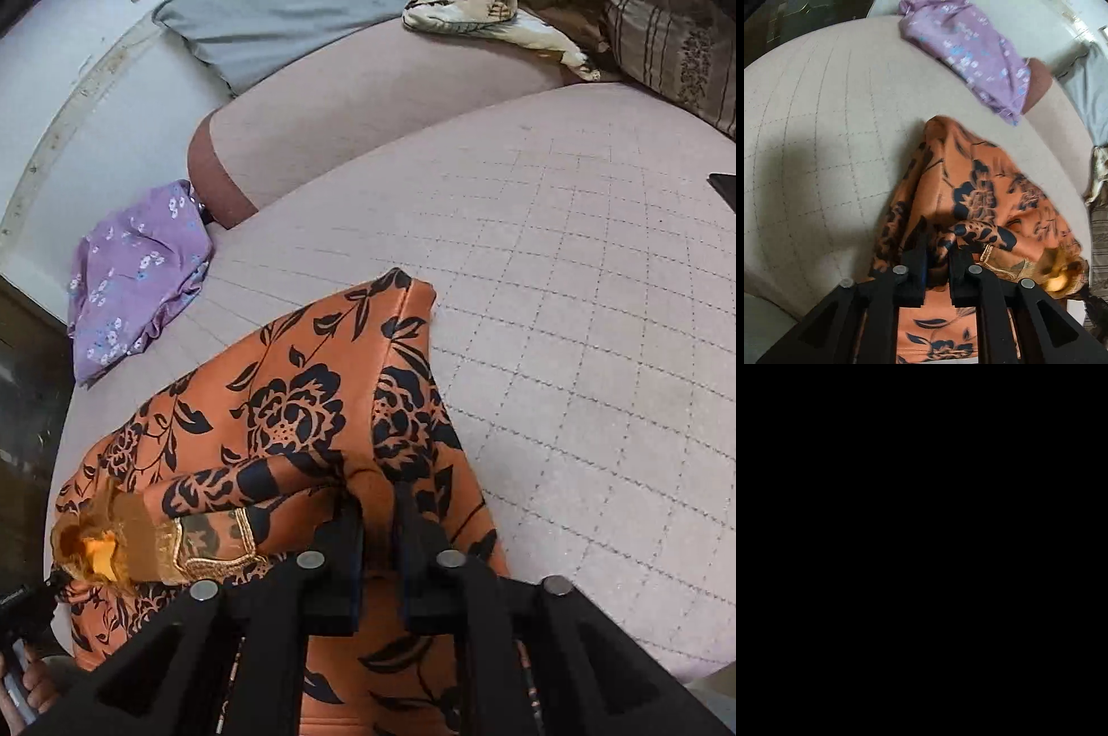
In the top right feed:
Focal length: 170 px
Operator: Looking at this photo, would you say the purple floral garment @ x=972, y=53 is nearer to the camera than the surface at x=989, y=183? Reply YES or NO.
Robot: NO
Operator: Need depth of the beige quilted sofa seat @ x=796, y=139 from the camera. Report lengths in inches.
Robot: 5.4 in or so.
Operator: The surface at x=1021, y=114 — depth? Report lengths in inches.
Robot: I'd estimate 20.9 in.
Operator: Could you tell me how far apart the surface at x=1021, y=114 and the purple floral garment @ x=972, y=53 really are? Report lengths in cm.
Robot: Around 31.3 cm.
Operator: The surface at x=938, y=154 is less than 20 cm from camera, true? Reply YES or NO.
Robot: YES
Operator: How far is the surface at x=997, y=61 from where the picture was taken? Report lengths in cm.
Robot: Its depth is about 38.2 cm.
